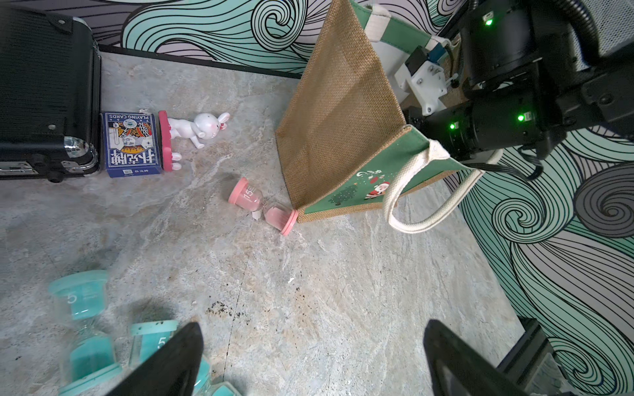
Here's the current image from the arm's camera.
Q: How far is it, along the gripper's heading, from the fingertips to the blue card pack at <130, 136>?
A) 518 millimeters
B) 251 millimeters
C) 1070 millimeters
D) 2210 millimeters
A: B
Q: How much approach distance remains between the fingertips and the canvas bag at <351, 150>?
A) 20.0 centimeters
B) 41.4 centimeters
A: A
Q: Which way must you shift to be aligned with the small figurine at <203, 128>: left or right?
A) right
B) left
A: B
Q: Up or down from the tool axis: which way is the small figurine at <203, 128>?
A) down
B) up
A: B
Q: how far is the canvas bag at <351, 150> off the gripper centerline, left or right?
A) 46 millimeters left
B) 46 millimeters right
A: B
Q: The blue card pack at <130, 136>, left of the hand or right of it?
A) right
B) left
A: B
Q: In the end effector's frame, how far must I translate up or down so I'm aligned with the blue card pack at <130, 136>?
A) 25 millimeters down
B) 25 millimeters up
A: B
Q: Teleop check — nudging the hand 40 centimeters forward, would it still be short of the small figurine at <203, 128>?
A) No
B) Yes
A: A
